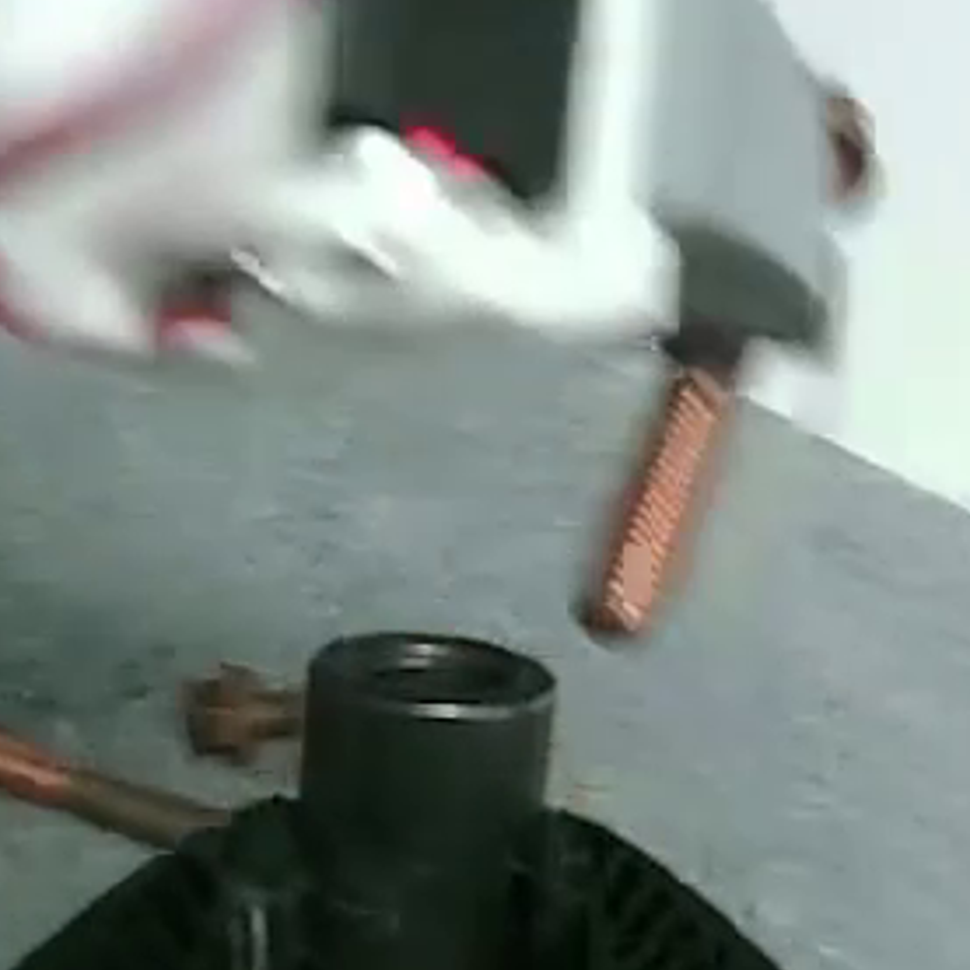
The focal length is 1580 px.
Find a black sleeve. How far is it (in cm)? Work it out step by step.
Position in the image: (428, 730)
Endpoints: (230, 872), (529, 908)
Size in pixels = √((529 − 230)² + (908 − 872)²) = 301 px
Physical size ≈ 2.2 cm
Depth = focal length × physical size / size in pixels = 1580 × 2.2 / 301 = 11.5 cm
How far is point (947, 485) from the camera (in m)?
0.493
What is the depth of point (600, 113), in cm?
11.1
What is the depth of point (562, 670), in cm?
37.1
